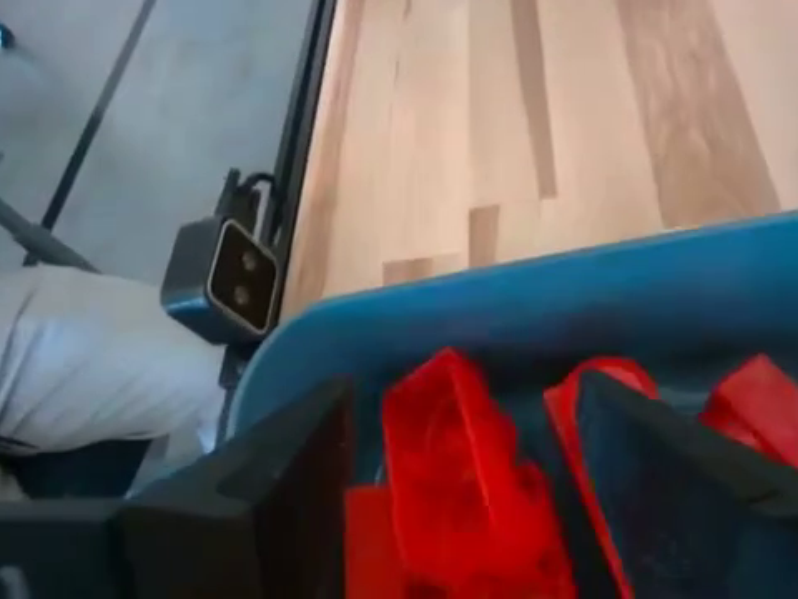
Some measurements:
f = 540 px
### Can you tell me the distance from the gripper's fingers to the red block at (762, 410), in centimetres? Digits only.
9.4

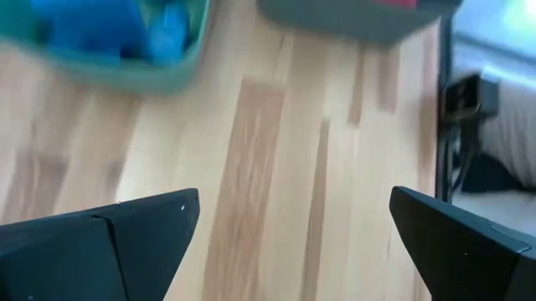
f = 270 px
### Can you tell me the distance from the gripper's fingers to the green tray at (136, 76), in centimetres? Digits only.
15.7

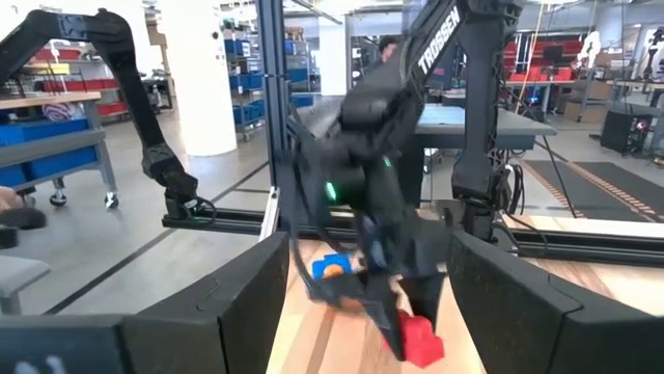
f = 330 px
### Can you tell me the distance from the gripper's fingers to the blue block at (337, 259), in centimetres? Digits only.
43.4

